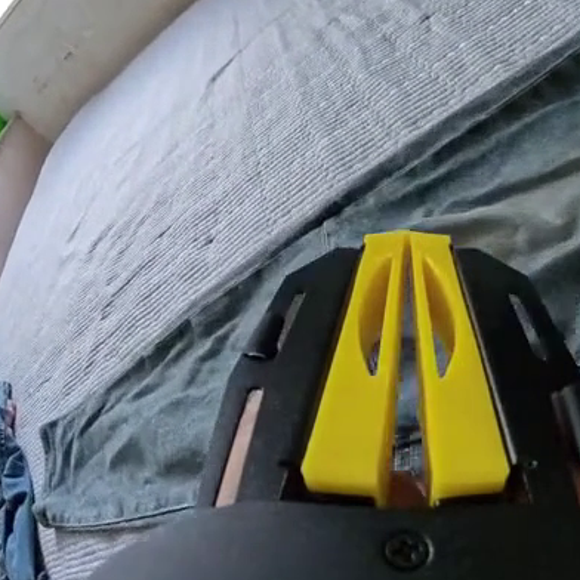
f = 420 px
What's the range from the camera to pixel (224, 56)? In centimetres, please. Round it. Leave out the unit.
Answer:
87
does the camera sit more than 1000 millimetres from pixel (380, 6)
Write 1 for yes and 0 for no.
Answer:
0
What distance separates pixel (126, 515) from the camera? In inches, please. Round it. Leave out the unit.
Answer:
16
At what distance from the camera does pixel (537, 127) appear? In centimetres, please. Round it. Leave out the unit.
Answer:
26
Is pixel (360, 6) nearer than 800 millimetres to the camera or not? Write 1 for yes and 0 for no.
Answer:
1
